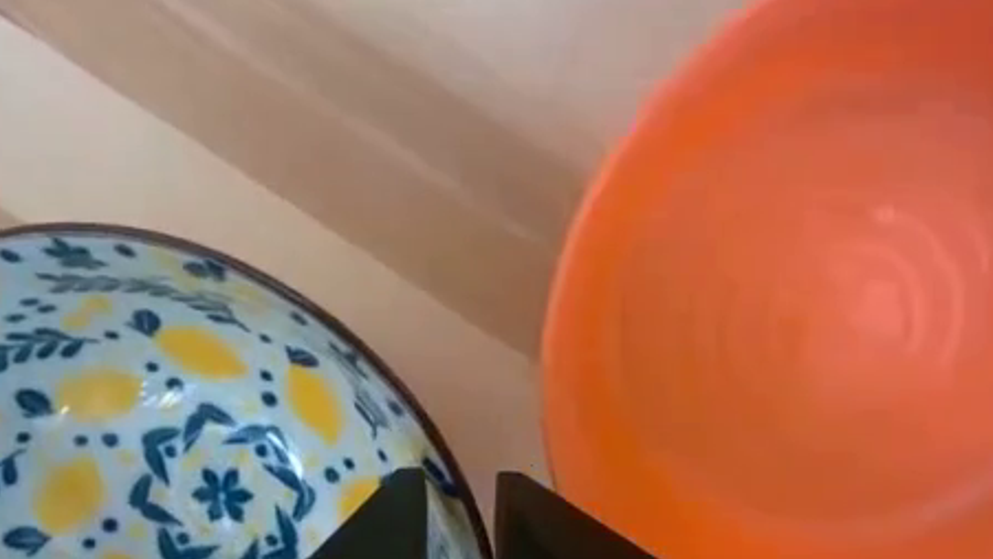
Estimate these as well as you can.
1. Swinging the camera right or left would put the floral bowl located at <97, 428> closer to the centre of view. Which is it?
Left.
2. To move the orange bowl located at <817, 348> to the centre of the picture, should it be slid left or right?
Left.
